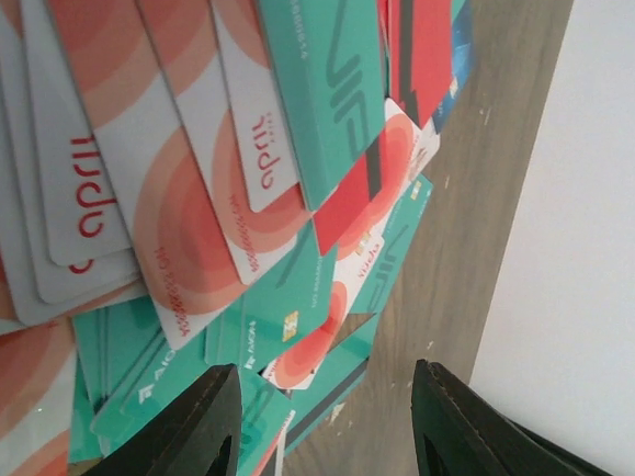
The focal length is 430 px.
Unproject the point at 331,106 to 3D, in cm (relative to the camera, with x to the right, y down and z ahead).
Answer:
(0.4, -4.1, 13.4)

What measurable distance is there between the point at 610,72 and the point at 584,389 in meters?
0.54

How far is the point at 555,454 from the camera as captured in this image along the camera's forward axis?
0.85m

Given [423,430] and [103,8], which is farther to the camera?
[423,430]

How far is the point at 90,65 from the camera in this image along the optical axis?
7.0 centimetres

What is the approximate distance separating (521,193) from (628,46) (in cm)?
21.4

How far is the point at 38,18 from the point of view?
0.06m

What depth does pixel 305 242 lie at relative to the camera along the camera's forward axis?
15.0cm

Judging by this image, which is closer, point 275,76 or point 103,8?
point 103,8

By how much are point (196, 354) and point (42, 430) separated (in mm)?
41

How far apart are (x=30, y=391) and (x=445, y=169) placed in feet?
0.83

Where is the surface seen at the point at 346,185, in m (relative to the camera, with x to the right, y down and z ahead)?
(0.011, -0.020, 0.162)

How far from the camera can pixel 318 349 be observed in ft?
0.69

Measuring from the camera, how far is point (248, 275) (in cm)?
12.6

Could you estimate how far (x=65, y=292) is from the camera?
0.08 meters

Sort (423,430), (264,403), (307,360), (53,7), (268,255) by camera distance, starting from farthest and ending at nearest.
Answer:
(307,360)
(264,403)
(268,255)
(423,430)
(53,7)

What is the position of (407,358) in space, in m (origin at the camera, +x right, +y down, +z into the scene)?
(0.079, 0.105, 0.376)

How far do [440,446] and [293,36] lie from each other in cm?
10.0

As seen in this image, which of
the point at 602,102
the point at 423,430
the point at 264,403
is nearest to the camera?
the point at 423,430

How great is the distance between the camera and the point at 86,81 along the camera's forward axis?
7.1 cm

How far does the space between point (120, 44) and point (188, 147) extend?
24 mm

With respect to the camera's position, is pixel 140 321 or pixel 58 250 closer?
pixel 58 250

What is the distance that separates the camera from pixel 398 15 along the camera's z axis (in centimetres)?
15.5
